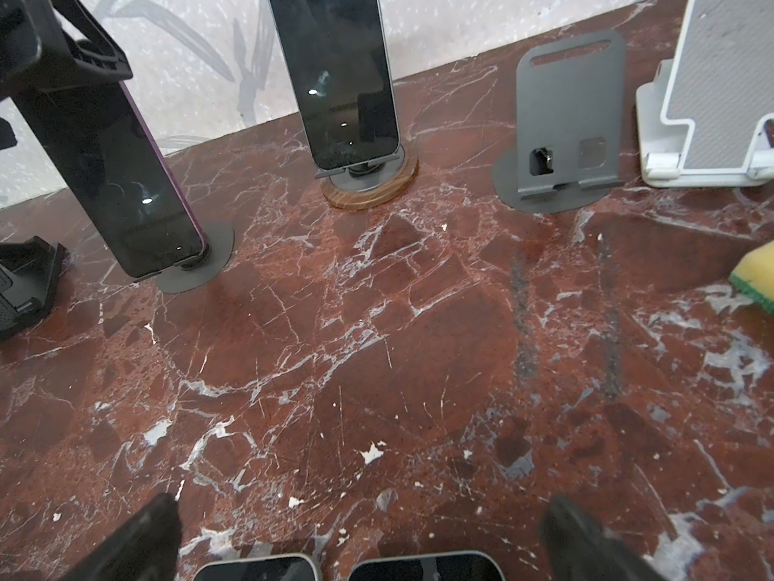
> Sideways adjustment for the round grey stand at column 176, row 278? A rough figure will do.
Left 6 inches
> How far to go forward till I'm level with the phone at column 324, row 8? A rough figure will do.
9 inches
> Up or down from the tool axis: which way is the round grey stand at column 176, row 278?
Down
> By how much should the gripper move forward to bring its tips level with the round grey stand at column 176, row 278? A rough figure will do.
10 inches
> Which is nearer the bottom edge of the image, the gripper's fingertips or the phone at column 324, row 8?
The gripper's fingertips
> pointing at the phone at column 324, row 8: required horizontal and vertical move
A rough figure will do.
Left 1 inch, up 6 inches
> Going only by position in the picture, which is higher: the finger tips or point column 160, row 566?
The finger tips
